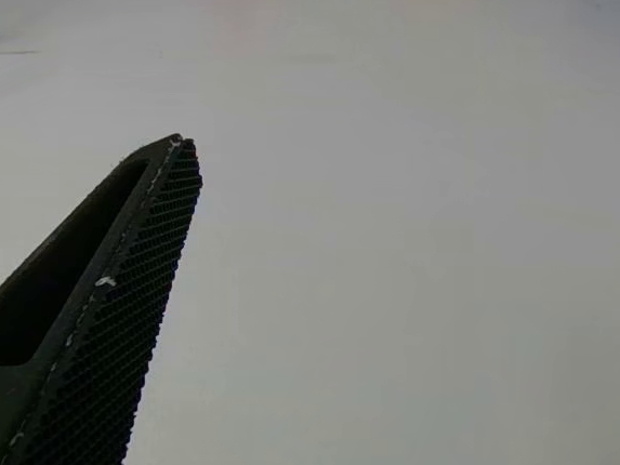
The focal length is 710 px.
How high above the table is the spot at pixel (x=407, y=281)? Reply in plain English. It's 0.0 cm up.
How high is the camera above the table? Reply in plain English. The camera is at 21.6 cm.
